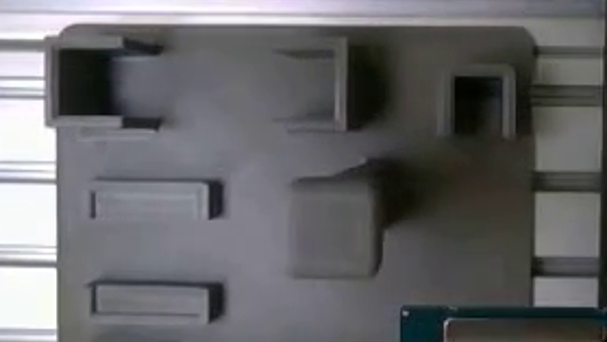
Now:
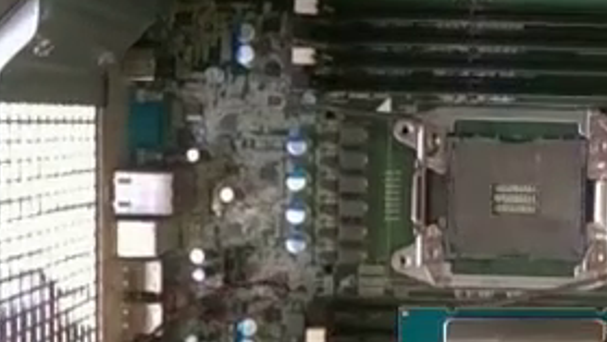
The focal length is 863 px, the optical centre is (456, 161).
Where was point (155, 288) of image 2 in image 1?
out of view
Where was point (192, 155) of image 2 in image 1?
out of view
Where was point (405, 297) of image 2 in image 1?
out of view
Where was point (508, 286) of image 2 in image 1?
out of view
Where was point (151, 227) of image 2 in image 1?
out of view
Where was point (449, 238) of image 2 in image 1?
out of view
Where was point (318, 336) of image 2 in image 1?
out of view
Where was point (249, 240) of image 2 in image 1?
out of view
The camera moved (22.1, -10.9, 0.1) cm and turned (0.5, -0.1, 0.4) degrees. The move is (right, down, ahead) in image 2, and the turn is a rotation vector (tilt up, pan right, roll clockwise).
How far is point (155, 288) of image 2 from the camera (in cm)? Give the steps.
Same point in image 1: out of view, so can't triangulate
Estimated depth ≈ 35.3 cm
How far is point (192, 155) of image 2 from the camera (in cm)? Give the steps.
Same point in image 1: out of view, so can't triangulate
Estimated depth ≈ 35.5 cm
